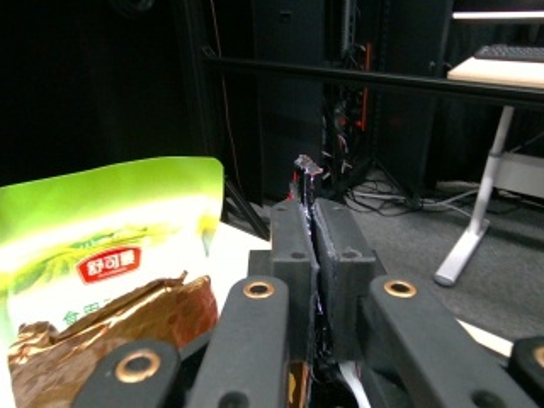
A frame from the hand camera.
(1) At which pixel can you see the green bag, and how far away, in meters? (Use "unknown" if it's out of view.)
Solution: 94,247, 0.2 metres
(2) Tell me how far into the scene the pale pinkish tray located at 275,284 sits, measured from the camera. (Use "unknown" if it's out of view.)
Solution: unknown
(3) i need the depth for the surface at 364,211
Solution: 1.8 metres.
